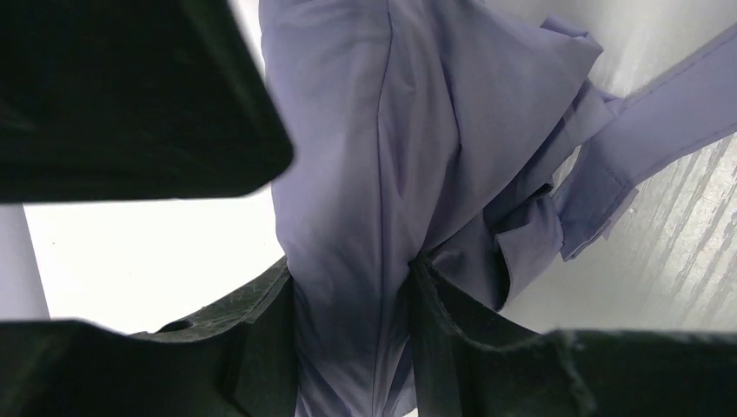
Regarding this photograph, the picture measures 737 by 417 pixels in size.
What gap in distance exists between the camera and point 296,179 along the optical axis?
0.108m

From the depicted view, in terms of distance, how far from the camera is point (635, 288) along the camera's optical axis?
0.446 ft

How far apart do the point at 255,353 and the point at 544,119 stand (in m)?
0.110

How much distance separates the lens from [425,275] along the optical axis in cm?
11.2

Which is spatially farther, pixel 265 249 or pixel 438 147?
pixel 265 249

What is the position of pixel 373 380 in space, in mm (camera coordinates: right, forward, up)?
(0, 123, -55)

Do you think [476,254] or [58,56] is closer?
[58,56]

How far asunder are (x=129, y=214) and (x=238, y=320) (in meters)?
0.294

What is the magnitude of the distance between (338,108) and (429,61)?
30 mm

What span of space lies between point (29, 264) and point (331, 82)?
58.8 centimetres

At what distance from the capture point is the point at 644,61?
0.386 feet

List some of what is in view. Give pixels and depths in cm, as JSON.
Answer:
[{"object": "umbrella", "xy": [348, 174], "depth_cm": 10.1}]

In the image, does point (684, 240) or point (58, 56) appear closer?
point (58, 56)

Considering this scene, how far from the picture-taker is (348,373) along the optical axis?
121 mm

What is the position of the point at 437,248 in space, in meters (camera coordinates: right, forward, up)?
(0.022, 0.132, -0.012)

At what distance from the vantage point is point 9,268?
469 mm

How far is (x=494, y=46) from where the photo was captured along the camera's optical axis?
117 millimetres

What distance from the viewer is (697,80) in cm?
11.2
